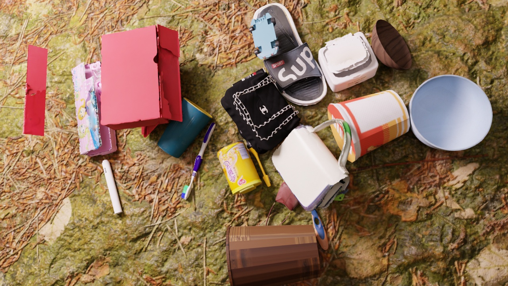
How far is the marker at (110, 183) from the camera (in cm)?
85.9
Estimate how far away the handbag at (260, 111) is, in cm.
75.6
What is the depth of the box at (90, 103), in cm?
87.5
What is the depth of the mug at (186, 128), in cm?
82.1
